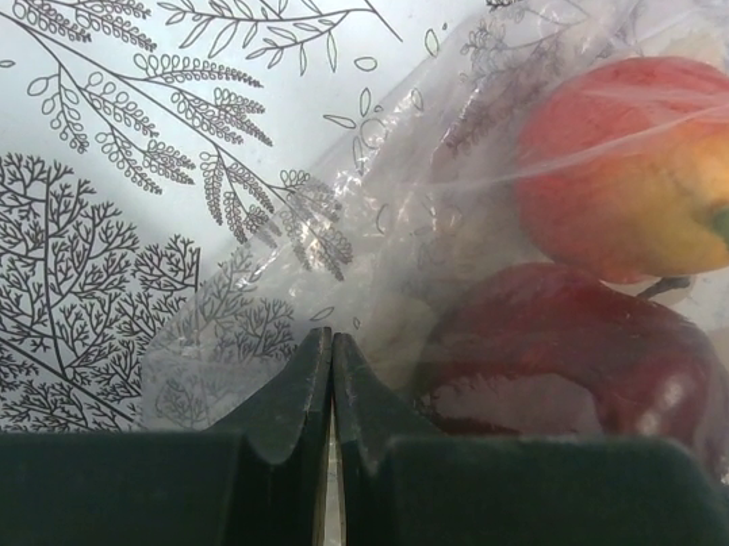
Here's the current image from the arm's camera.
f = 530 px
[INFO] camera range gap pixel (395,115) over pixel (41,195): 3.3 centimeters
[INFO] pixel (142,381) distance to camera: 13.1 centimeters
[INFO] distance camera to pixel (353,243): 14.9 centimeters
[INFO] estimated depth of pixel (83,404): 12.6 centimeters
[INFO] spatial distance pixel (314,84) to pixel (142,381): 8.7 centimeters
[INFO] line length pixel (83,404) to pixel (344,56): 10.9 centimeters
